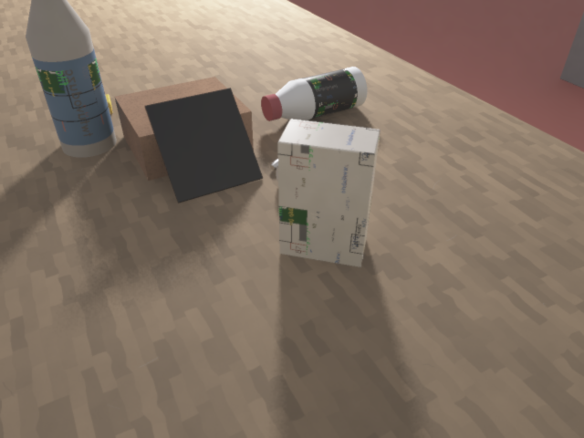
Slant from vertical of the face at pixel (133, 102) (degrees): 90°
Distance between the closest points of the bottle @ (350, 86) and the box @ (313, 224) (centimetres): 18.0 centimeters
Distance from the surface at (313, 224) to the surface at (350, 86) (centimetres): 27.5 centimeters
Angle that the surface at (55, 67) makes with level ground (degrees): 90°
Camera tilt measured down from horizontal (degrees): 38°
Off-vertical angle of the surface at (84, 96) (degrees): 0°
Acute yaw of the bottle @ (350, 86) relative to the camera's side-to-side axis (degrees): 30°
